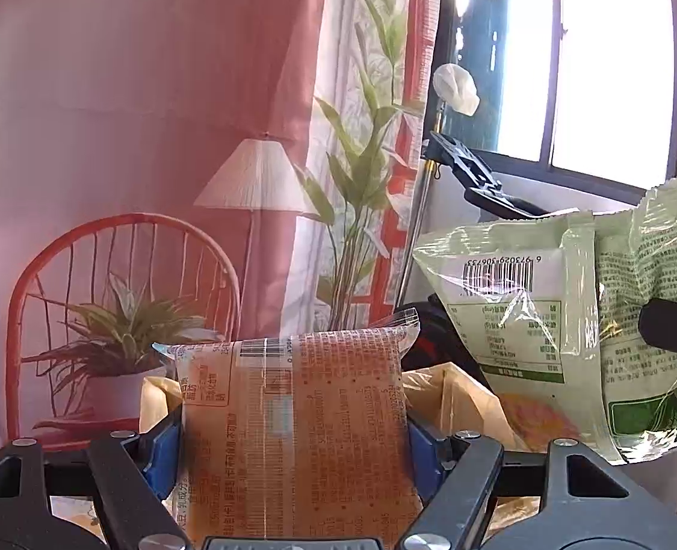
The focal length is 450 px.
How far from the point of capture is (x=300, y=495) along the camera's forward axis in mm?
114

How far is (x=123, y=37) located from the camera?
49.6 cm

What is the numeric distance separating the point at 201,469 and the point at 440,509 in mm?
74

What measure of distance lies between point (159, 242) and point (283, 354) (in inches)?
22.02

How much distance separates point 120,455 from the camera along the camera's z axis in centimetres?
8.2

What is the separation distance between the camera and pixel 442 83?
157.7cm

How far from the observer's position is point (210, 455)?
11.6 centimetres

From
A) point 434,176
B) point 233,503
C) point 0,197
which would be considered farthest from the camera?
point 434,176

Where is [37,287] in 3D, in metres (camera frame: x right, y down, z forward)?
(-0.394, 0.010, 0.499)

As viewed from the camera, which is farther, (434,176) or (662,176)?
(434,176)

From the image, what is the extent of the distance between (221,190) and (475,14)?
1564mm

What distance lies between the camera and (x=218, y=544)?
0.057 meters

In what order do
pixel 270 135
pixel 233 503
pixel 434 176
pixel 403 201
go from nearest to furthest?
1. pixel 233 503
2. pixel 270 135
3. pixel 403 201
4. pixel 434 176

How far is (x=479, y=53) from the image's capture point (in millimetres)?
1650

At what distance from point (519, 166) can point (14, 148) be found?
1534 mm

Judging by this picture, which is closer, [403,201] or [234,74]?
[234,74]

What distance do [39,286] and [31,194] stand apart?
4.91 inches

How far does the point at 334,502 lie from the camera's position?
4.49 inches

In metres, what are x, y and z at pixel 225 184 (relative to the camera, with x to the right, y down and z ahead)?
(-0.176, -0.145, 0.692)

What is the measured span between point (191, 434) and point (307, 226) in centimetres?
75.3

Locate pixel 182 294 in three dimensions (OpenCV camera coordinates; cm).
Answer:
(-24.6, 2.9, 68.5)

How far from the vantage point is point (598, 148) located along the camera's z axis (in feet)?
4.435

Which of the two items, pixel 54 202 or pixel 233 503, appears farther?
pixel 54 202
